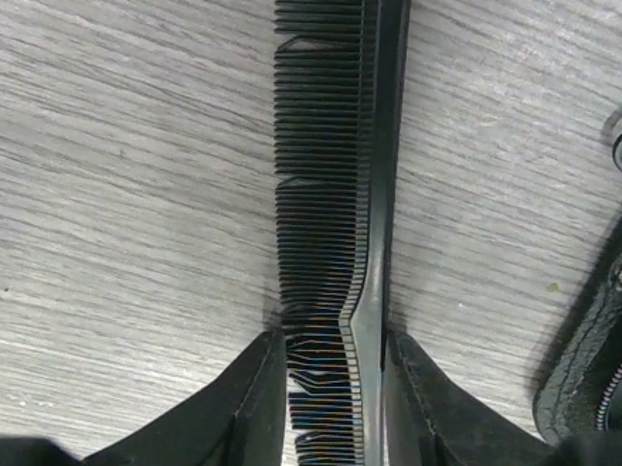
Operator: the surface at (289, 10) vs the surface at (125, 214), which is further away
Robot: The surface at (125, 214).
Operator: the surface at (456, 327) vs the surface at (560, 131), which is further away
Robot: The surface at (456, 327).
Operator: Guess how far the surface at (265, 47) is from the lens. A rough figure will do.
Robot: 106 mm.
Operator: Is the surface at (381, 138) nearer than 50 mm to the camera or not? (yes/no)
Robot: No.
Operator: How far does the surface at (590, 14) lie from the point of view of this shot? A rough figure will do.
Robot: 101 mm.
